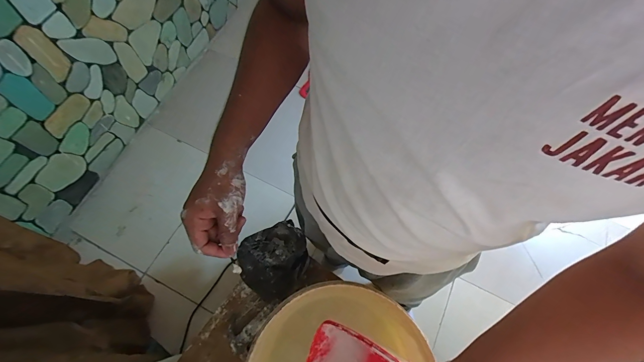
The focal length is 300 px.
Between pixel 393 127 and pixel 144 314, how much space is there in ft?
4.05

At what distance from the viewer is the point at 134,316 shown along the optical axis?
1042mm

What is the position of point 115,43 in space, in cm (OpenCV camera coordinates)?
(-81.9, -54.7, 118.0)

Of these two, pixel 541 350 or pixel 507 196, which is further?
pixel 541 350

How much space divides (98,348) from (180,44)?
1.42m

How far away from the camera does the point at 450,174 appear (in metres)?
0.22

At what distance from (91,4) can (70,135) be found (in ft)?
1.55

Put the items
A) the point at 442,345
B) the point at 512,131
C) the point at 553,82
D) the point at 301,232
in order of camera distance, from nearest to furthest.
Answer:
1. the point at 553,82
2. the point at 512,131
3. the point at 301,232
4. the point at 442,345

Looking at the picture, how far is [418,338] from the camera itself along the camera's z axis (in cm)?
52.3

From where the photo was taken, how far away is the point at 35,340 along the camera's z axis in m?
0.69

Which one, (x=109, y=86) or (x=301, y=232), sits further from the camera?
(x=109, y=86)

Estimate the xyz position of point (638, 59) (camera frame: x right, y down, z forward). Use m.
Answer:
(0.130, -0.050, 0.122)

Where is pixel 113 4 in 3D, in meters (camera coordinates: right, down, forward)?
(-0.825, -0.701, 1.181)

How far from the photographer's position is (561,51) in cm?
13.6

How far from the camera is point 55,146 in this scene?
1079mm

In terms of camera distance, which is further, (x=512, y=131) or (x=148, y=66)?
(x=148, y=66)

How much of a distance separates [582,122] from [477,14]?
74 mm

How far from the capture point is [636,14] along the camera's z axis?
11.6cm

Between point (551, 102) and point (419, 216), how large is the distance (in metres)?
0.15

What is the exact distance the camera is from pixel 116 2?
1197 mm

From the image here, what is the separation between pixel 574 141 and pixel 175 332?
142.1 cm

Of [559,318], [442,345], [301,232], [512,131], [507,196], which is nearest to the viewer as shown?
[512,131]

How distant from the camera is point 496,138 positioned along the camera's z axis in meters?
0.18
